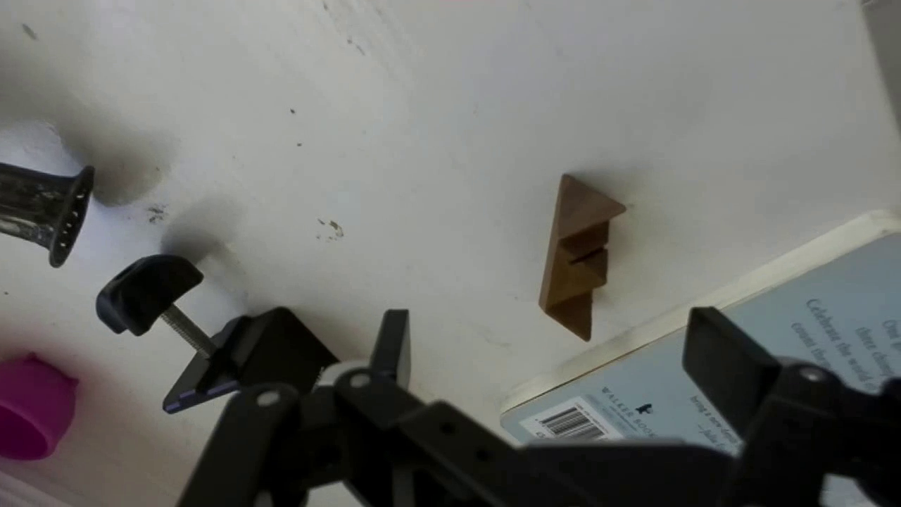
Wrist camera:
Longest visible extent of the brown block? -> Roughly 5.2 cm.
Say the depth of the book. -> 21.4 cm or so.
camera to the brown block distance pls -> 18.7 cm, roughly.
